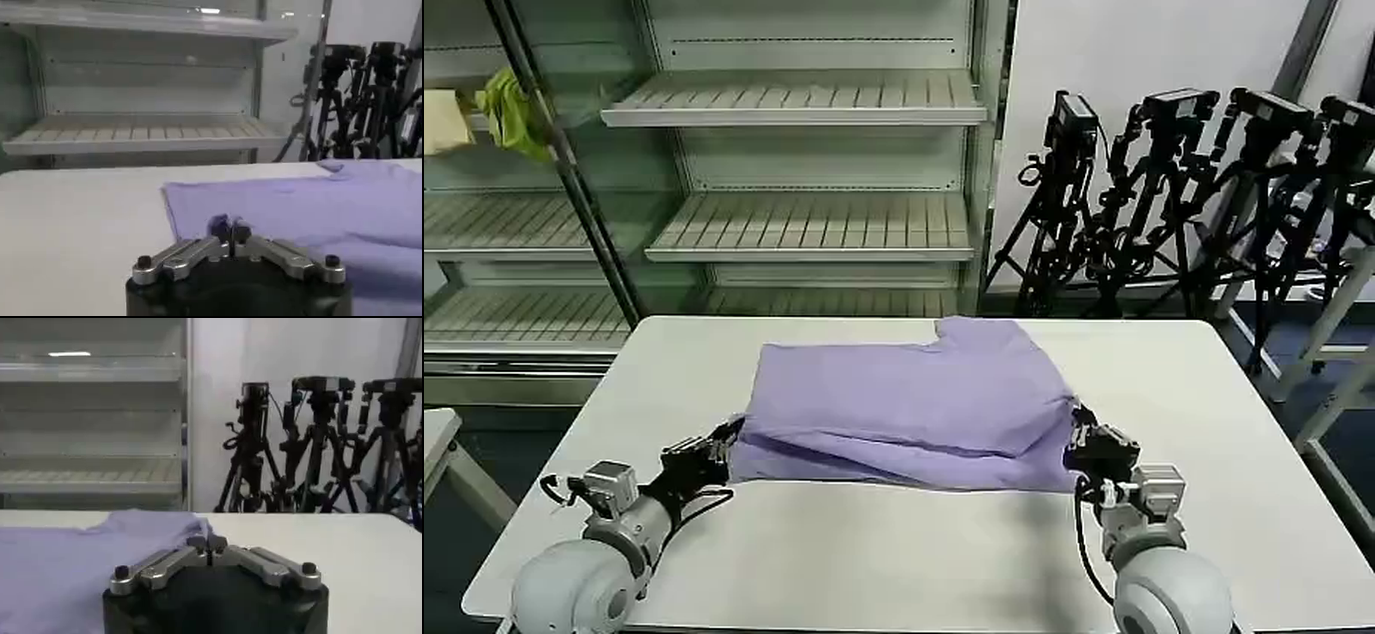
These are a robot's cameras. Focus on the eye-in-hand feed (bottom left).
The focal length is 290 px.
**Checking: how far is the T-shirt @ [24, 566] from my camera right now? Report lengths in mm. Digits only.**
384

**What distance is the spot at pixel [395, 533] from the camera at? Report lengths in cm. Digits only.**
50.9

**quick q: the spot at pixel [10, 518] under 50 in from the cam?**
yes

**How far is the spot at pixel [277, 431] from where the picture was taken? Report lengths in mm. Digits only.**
1402

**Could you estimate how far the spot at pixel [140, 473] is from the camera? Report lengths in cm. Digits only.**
106.6

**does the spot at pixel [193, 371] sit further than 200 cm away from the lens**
no

